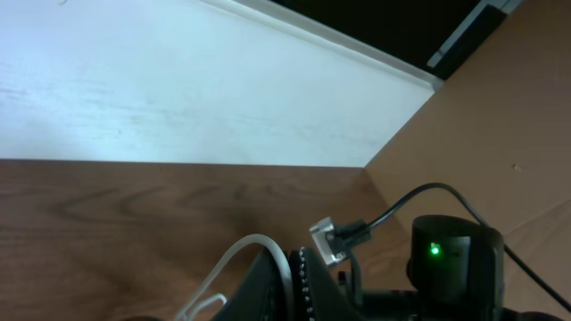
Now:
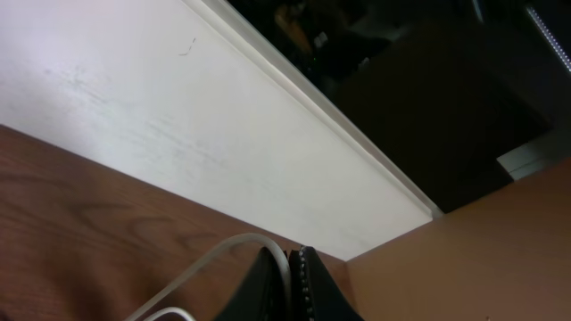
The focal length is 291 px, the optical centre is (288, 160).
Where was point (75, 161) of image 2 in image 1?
[39, 167]
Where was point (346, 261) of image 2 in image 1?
[364, 167]
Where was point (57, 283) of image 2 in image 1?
[68, 278]
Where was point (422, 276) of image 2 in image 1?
[440, 152]
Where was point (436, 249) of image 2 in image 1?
[447, 119]
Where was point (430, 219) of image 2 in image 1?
[432, 92]
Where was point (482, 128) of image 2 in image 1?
out of view
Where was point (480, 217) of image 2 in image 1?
[483, 68]
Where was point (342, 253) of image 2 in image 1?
[357, 162]
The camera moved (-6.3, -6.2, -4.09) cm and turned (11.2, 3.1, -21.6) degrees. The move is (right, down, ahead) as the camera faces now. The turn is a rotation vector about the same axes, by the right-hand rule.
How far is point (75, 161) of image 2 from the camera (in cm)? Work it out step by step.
Match in image 1: (39, 167)
Lens distortion: small
With the camera's turn undone = (39, 167) rotated by (-11.2, -3.1, 21.6) degrees = (18, 125)
Parallax in x = 18 − 75 = -57 px
Pixels from centre = 18 − 288 = -270 px
Depth = (focal length × move right − pixels from centre × move ahead) ÷ parallax = (291 × (-6.3) − (-270) × (-4.09)) ÷ (-57) = (-1833.3 − 1104.3) ÷ (-57) = -2937.6 ÷ (-57) = 51.5 cm
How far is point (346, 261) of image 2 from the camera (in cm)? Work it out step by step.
Match in image 1: (364, 167)
Lens distortion: small
With the camera's turn undone = (364, 167) rotated by (-11.2, -3.1, 21.6) degrees = (331, 249)
Parallax in x = 331 − 346 = -15 px
Pixels from centre = 331 − 288 = 43 px
Depth = (focal length × move right − pixels from centre × move ahead) ÷ parallax = (291 × (-6.3) − 43 × (-4.09)) ÷ (-15) = (-1833.3 − (-175.87)) ÷ (-15) = -1657.43 ÷ (-15) = 110.5 cm
